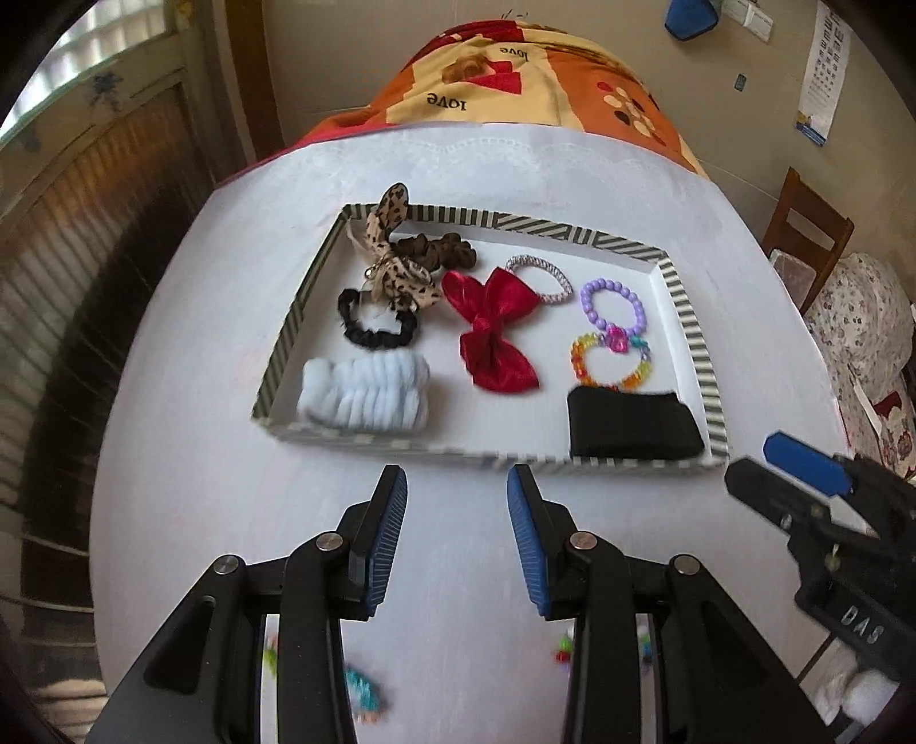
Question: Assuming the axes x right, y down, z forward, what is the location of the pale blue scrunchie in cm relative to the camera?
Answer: (-5.6, 0.4, 20.7)

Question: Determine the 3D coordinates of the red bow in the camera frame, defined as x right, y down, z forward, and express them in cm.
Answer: (2.6, -3.9, 25.6)

